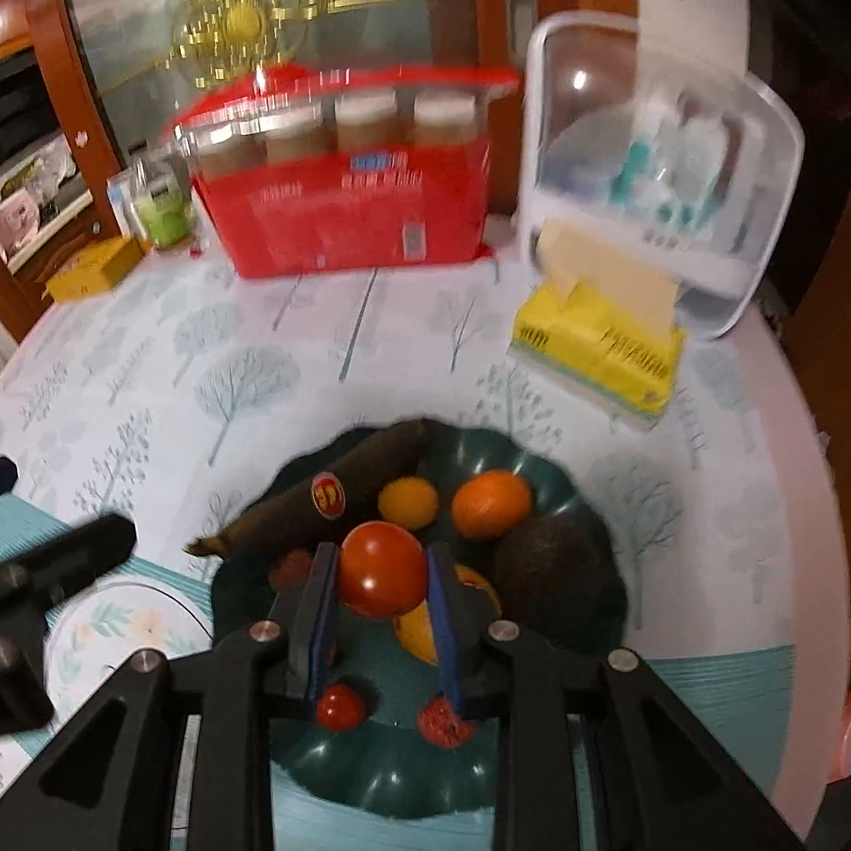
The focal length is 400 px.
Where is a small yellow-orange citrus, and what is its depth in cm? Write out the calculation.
Pixel: (408, 503)
Opposite edges: (382, 490), (436, 514)
Size in the image = sqrt((436 - 382)^2 + (514 - 490)^2) = 59 px
Real size: about 3.5 cm
Distance from the camera = focal length * real size / size in the image = 400 * 3.5 / 59 = 23.7 cm
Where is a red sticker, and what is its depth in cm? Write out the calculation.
Pixel: (315, 498)
Opposite edges: (322, 472), (334, 519)
Size in the image = sqrt((334 - 322)^2 + (519 - 472)^2) = 49 px
Real size: about 2.8 cm
Distance from the camera = focal length * real size / size in the image = 400 * 2.8 / 49 = 22.9 cm
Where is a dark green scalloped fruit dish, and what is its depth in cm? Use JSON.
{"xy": [610, 544], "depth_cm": 19.9}
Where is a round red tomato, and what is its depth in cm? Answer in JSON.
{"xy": [382, 570], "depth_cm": 10.5}
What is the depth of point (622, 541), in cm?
22.6
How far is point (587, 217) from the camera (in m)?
0.254
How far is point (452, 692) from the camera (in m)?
0.070
